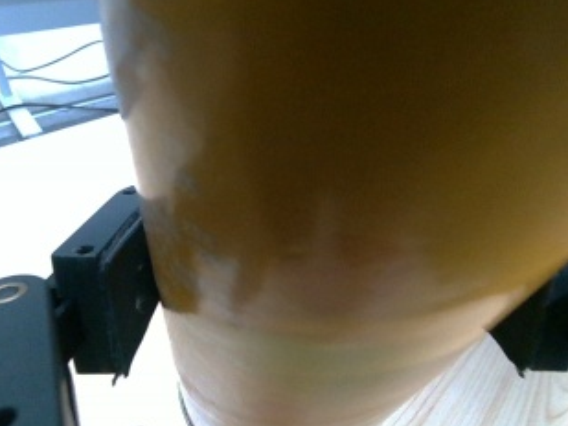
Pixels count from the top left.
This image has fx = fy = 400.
the canister at (x=372, y=175) observed depth = 4.5 cm
the spot at pixel (x=340, y=239) observed depth = 5.1 cm
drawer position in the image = Not in view
